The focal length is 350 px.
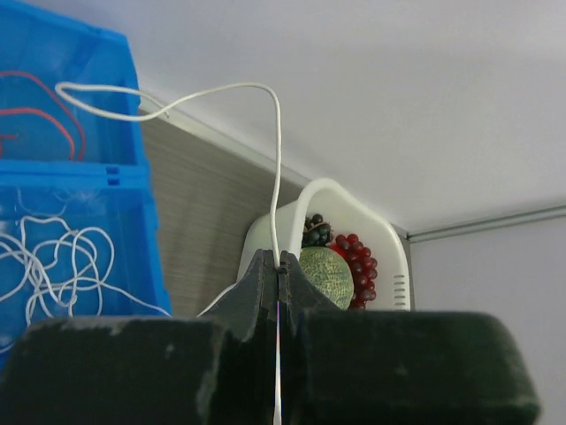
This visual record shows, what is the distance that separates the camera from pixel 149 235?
1.241 ft

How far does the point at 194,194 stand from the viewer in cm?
49.9

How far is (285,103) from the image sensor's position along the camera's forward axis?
0.51m

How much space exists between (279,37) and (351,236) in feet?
1.12

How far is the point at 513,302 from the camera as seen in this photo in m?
0.81

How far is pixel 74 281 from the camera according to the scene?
353 millimetres

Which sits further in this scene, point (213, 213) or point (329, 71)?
point (213, 213)

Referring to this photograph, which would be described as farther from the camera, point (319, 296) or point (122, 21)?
point (122, 21)

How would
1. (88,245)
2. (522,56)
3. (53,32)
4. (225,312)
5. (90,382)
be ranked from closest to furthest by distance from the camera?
(90,382), (225,312), (53,32), (88,245), (522,56)

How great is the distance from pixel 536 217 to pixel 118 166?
900 millimetres

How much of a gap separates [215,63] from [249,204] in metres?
0.22

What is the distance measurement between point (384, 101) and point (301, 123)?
0.13m

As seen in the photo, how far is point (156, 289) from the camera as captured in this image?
0.37 meters

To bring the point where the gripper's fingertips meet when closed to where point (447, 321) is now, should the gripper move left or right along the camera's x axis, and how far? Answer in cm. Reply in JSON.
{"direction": "right", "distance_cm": 2.0}

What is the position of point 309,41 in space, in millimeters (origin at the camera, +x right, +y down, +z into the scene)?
(31, -205, 408)

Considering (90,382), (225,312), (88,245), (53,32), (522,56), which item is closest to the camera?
(90,382)

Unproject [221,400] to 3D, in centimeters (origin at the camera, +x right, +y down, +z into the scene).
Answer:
(-0.7, 2.0, 3.7)

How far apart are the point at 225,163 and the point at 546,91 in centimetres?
46.8

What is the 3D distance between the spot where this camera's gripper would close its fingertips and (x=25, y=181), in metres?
0.23

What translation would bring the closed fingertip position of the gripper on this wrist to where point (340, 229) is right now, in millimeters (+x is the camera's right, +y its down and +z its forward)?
(100, 8, 453)

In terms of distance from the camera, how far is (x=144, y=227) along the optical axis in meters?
0.38

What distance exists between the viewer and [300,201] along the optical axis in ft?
1.43

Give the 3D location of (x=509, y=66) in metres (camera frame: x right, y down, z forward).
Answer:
(0.284, -0.185, 0.431)

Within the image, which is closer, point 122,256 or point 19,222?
point 19,222

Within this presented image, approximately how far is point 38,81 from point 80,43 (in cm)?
7.9

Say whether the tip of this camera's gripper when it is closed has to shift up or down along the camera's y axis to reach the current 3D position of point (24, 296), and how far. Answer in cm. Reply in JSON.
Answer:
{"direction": "down", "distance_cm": 6.0}

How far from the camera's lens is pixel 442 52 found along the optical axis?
415 mm
